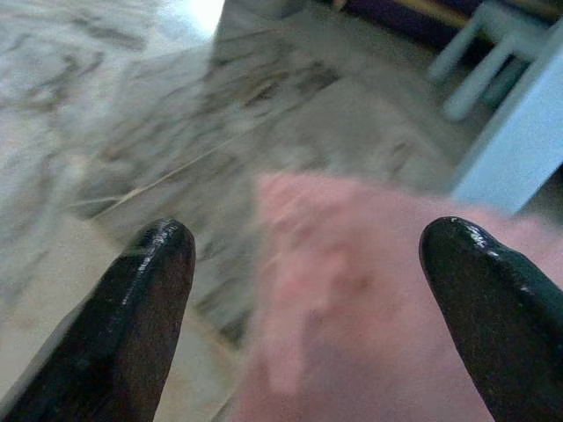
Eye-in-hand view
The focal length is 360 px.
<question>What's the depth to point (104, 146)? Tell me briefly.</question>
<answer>Point (104, 146) sits 0.642 m from the camera.</answer>
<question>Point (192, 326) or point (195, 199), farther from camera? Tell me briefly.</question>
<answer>Between point (192, 326) and point (195, 199), the one lying at greater depth is point (195, 199).</answer>
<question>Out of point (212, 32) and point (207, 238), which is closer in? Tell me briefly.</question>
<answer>Between point (212, 32) and point (207, 238), the one that comes first in depth is point (207, 238).</answer>
